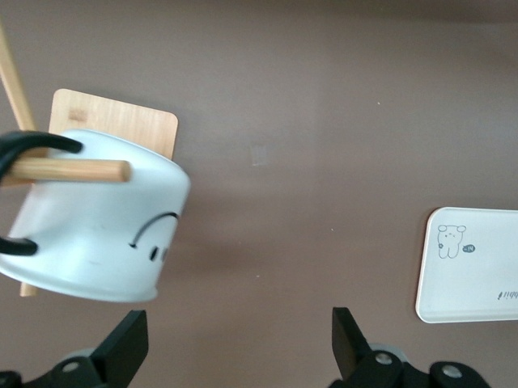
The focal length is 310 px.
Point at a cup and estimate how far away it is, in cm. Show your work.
Location: (92, 240)
Opposite edges: (65, 294), (101, 133)
Size in pixels = sqrt((101 - 65)^2 + (294 - 133)^2) = 165 px
Real size: about 11.5 cm
Depth = focal length * real size / size in pixels = 310 * 11.5 / 165 = 21.6 cm
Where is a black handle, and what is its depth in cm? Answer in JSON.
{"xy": [17, 141], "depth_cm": 17.7}
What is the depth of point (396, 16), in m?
0.498
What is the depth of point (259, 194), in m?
0.491
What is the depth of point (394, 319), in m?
0.571
